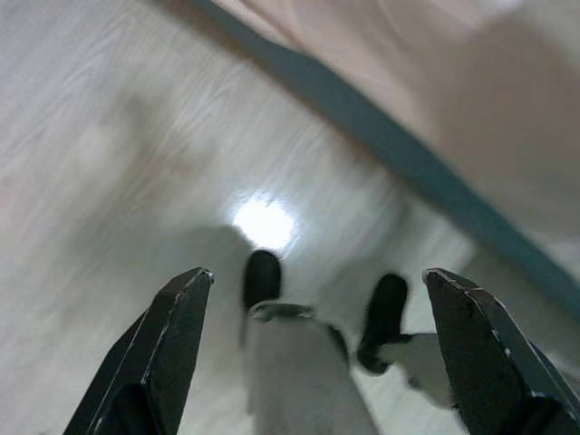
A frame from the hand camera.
Identify whichever of the surface at (144, 364) and the surface at (304, 151) lies farther from the camera.
the surface at (304, 151)
Identify whichever of the surface at (512, 357) and the surface at (264, 131) lies farther from the camera.
the surface at (264, 131)
how far apart the surface at (95, 107) and the surface at (264, 131)
I need it in m.
0.270 m
How far is the surface at (86, 167) from me, looking through this camera, in m?
0.591 m
Tell me the distance from the camera to the surface at (266, 183). I need it in m.
0.631 m
Depth to the surface at (95, 107), please. I need it in m.
0.586 m
